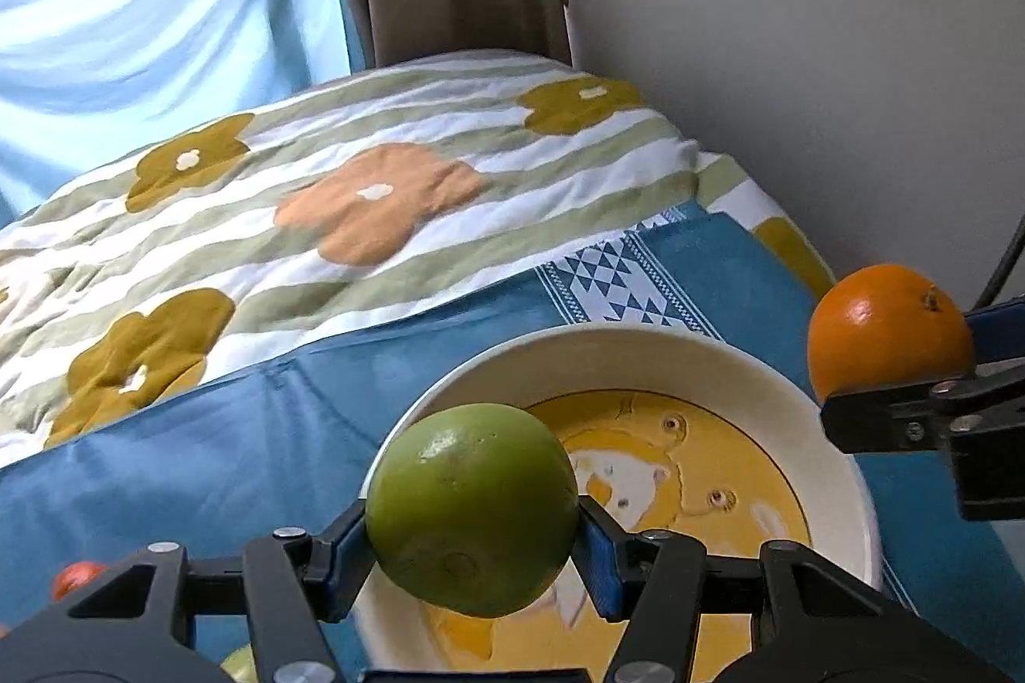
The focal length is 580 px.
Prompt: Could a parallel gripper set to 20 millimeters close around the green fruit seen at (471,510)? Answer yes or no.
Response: no

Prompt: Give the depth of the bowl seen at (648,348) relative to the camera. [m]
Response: 0.255 meters

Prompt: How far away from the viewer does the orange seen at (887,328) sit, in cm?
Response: 12.4 centimeters

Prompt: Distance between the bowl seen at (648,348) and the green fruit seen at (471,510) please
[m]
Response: 0.165 meters

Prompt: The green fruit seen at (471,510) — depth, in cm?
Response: 11.6 centimeters

